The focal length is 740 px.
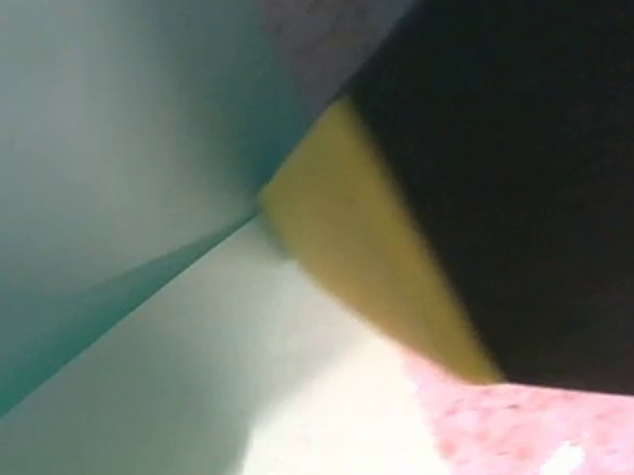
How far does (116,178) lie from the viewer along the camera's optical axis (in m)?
0.097

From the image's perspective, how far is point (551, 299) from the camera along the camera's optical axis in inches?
2.64

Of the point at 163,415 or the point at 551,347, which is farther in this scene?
the point at 163,415

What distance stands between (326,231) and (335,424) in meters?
0.044

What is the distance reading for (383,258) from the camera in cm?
7.6

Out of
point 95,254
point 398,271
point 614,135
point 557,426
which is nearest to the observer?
point 614,135

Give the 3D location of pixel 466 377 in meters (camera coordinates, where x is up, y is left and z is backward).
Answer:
(-0.015, -0.017, -0.080)

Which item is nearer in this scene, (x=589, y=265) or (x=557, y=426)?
(x=589, y=265)

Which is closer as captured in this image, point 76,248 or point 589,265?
point 589,265

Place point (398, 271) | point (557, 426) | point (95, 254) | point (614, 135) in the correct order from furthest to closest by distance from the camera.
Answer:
point (557, 426)
point (95, 254)
point (398, 271)
point (614, 135)

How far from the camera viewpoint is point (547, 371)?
0.073 metres

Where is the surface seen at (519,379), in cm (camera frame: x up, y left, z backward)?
(-1.5, -2.1, -7.6)

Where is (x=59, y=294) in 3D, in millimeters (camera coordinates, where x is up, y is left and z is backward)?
(-7, 33, -95)

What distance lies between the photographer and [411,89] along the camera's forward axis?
64 mm

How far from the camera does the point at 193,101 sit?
0.101 metres

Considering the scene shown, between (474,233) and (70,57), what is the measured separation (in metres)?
0.056

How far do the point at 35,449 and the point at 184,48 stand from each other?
0.056 m

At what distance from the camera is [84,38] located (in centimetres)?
9.4

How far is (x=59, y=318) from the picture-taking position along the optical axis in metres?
0.095

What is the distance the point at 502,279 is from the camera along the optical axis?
0.069m

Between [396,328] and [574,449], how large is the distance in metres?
0.083
